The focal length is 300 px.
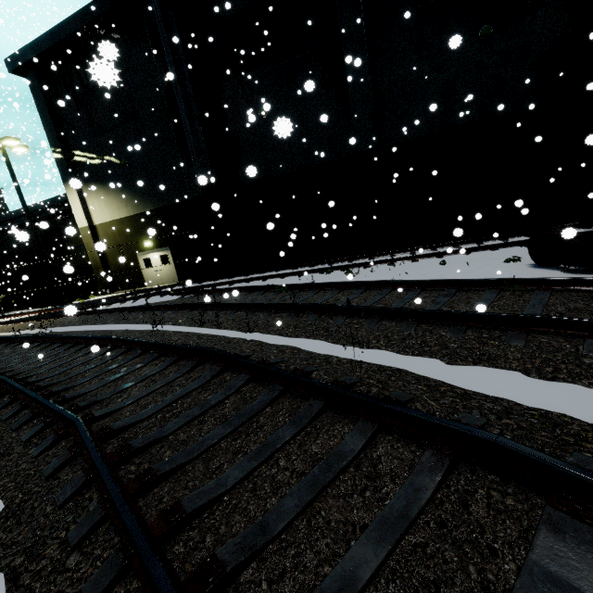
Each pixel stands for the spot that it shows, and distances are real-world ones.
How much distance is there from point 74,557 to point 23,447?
2.52 m

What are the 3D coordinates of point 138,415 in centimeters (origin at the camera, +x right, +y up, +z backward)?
(-212, -160, -398)

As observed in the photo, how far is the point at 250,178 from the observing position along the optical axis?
16781mm

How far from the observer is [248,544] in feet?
6.57

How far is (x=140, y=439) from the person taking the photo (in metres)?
3.37

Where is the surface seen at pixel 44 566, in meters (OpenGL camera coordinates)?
(-1.92, -2.06, -2.26)

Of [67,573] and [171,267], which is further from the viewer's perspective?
[171,267]

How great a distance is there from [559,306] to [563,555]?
4491 mm

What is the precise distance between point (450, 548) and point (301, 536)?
95 centimetres

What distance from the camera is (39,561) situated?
2.31 m

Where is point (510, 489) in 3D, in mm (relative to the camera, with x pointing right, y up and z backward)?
(1513, -1363, -2092)

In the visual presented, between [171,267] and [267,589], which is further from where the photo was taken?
[171,267]

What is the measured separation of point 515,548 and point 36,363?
969cm

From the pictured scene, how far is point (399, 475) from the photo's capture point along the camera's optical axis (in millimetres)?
2381

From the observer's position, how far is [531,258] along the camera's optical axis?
7.92 m

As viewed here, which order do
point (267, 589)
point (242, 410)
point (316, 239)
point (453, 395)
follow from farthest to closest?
point (316, 239) > point (242, 410) > point (453, 395) > point (267, 589)

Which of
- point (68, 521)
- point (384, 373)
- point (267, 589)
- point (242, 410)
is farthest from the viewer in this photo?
point (384, 373)

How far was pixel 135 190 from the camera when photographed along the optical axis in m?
19.5

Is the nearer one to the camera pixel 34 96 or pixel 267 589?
pixel 267 589

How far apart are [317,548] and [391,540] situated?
488 millimetres

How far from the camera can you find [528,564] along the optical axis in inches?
64.3

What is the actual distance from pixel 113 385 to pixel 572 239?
10.0 meters

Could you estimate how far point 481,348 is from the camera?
4.09 m
